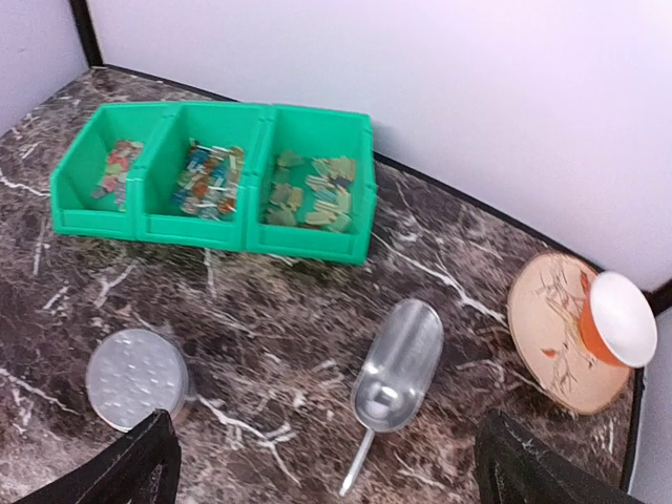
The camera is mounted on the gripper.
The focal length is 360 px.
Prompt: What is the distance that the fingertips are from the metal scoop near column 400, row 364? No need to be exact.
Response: approximately 197 millimetres

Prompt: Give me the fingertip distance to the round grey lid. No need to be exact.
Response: approximately 212 millimetres

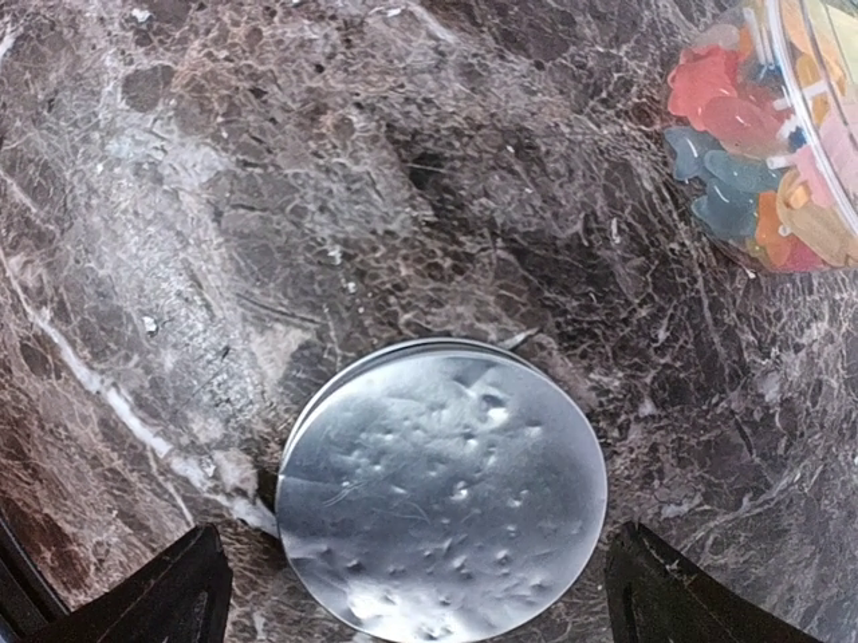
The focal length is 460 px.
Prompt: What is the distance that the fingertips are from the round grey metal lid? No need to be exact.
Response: approximately 16 millimetres

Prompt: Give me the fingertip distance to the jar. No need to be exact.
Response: approximately 133 millimetres

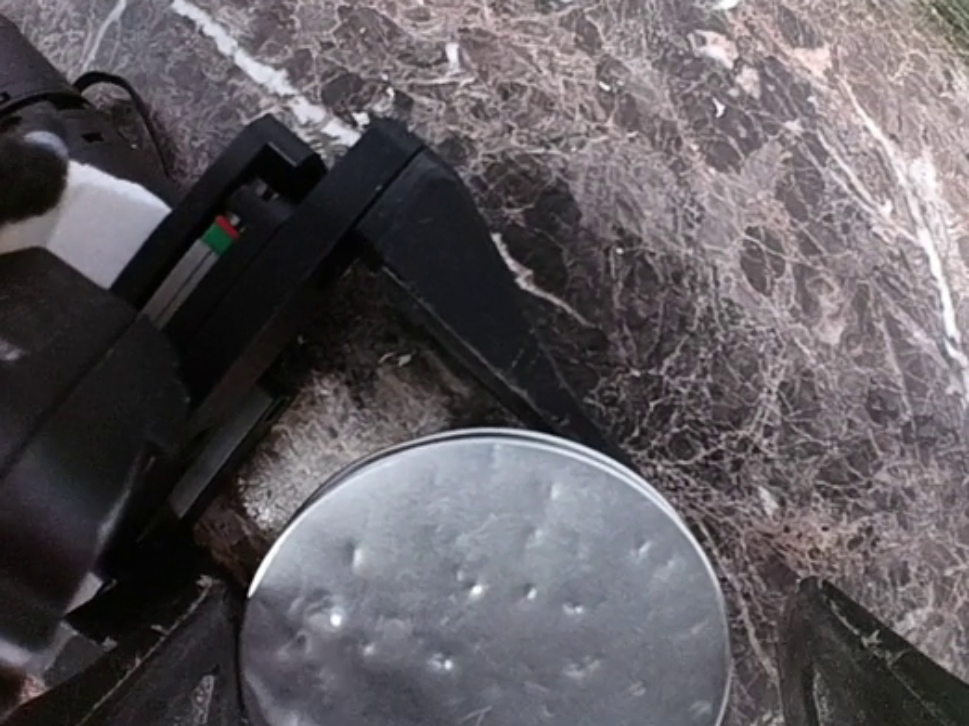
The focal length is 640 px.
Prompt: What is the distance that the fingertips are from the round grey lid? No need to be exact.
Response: approximately 10 millimetres

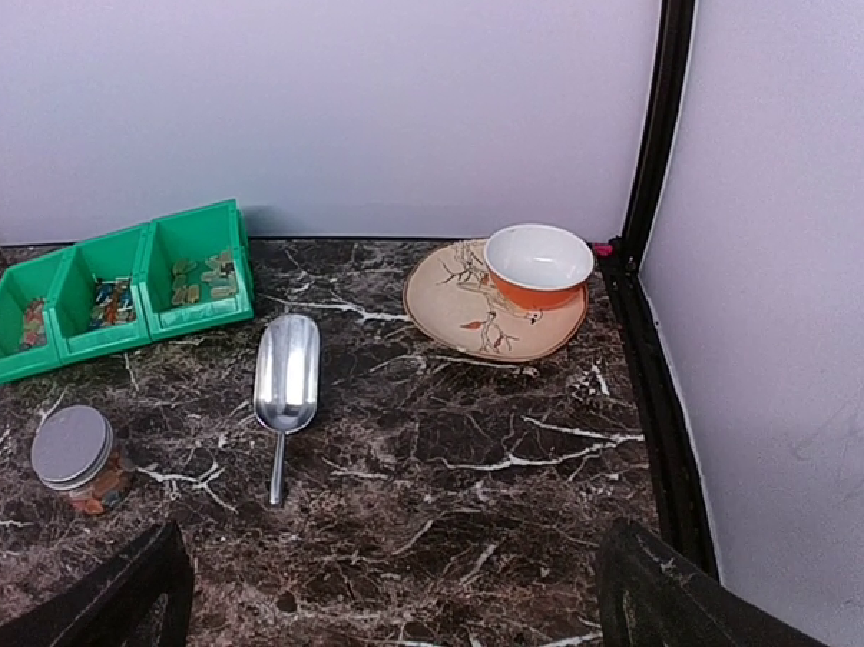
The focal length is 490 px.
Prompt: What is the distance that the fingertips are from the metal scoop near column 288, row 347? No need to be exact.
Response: approximately 354 millimetres

